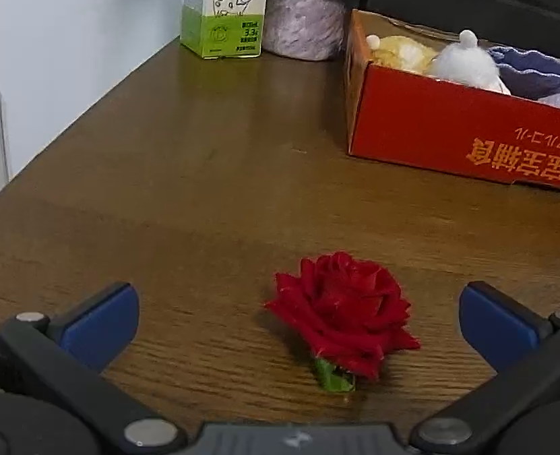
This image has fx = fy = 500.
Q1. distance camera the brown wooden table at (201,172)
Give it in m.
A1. 0.319

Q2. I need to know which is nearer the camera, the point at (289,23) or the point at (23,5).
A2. point at (289,23)

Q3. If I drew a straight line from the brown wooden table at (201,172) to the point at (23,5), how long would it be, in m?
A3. 0.585

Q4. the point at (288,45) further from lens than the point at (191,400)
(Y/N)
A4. Y

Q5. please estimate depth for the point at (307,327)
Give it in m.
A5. 0.189

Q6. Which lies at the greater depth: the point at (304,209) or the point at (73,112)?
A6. point at (73,112)

